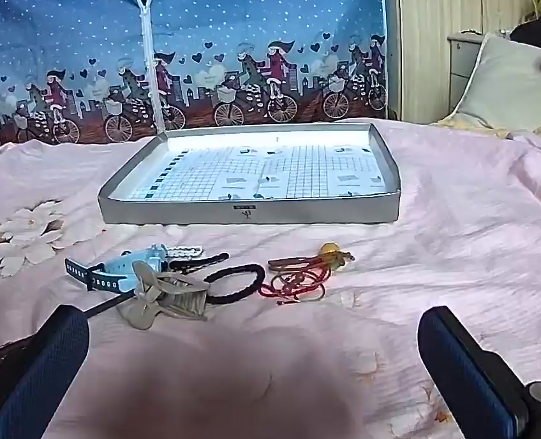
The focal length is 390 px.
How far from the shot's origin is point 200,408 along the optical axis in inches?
8.01

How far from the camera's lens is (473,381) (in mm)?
76

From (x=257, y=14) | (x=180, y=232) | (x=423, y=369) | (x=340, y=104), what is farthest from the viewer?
(x=340, y=104)

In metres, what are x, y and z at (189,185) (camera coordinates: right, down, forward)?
(-0.108, -0.045, 0.513)

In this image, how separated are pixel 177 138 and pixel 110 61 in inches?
26.14

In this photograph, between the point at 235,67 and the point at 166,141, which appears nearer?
the point at 166,141

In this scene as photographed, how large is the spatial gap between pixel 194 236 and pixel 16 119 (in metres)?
1.142

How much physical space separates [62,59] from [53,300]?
107.8 centimetres

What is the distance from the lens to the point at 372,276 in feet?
1.041

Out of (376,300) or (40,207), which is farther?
(40,207)

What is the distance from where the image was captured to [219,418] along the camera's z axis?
20.1cm

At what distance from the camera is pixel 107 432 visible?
178 millimetres

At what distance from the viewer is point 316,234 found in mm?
393

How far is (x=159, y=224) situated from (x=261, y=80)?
0.852m

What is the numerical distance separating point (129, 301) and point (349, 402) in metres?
0.179

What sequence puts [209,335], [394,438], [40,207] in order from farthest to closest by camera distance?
[40,207]
[209,335]
[394,438]

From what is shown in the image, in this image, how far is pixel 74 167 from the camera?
0.602 m

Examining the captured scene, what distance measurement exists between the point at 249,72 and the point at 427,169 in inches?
32.03

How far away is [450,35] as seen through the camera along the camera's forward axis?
1.196 meters

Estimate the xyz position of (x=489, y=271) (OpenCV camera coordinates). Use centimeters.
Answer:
(18.9, 4.7, 30.0)

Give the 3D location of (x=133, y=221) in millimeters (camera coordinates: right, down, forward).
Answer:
(-158, 3, 437)

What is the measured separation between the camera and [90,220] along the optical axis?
44.3 centimetres

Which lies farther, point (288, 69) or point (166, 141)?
point (288, 69)
